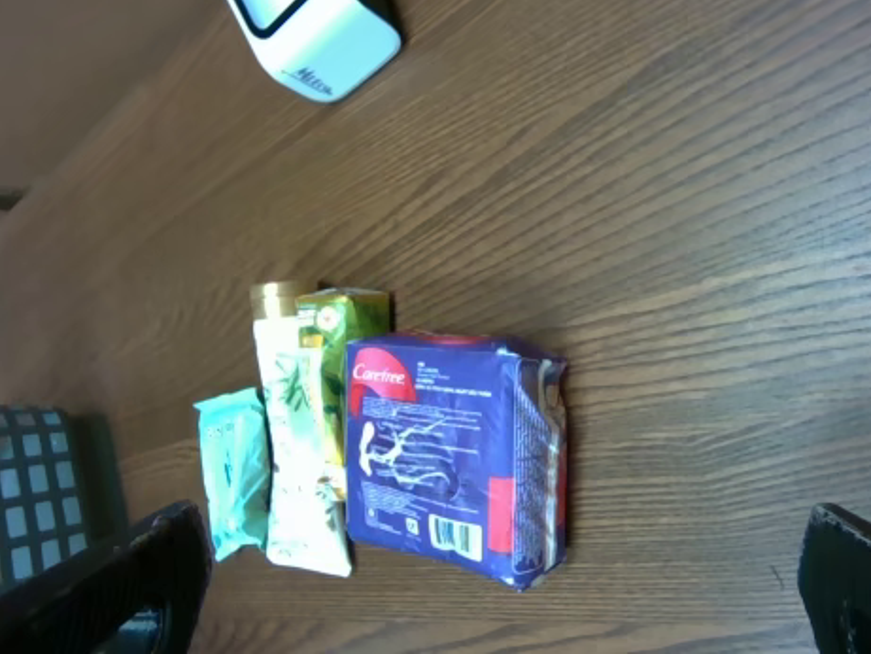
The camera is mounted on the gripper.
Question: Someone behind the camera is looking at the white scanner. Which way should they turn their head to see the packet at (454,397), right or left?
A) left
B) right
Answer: B

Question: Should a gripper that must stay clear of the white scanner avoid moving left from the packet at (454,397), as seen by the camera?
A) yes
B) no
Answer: A

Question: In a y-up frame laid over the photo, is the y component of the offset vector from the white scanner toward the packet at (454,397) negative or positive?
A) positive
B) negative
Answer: B

